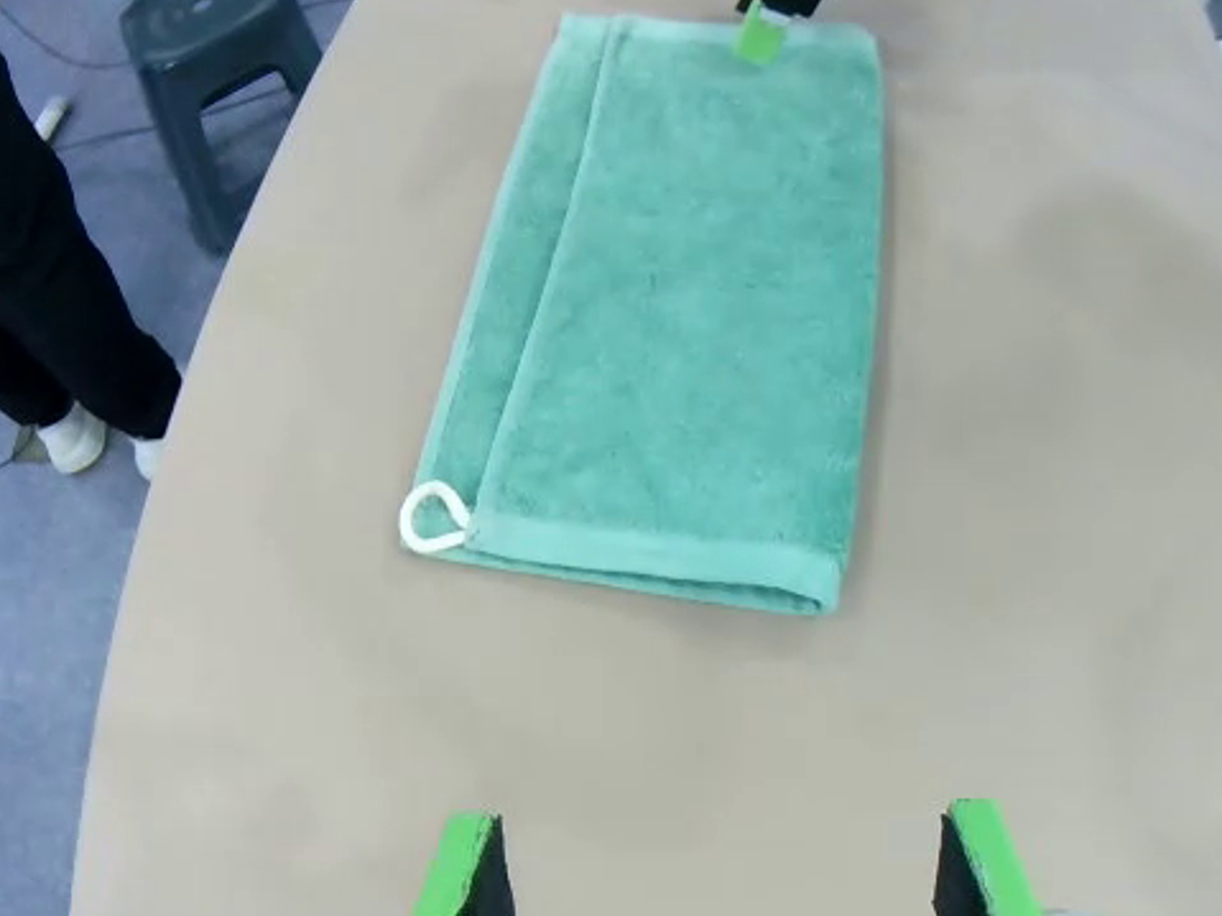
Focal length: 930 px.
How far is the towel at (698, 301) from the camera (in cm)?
44.4
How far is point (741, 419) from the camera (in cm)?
40.3
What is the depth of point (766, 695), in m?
0.37
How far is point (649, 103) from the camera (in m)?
0.45
